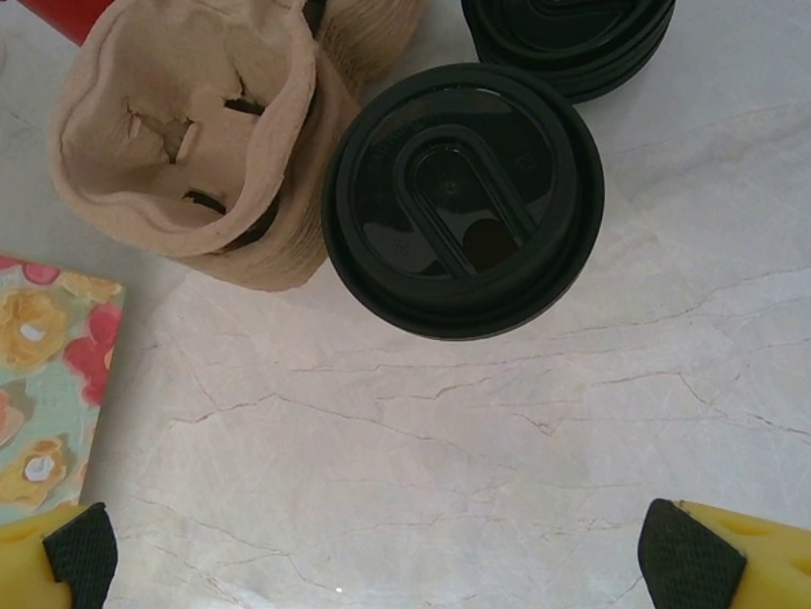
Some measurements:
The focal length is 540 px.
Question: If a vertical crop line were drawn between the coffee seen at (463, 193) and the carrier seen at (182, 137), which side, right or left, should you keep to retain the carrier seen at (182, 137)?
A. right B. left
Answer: B

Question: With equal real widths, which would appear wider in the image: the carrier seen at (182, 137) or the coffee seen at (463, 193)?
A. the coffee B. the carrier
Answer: A

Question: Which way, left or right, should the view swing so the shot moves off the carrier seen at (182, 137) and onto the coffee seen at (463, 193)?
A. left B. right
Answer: B

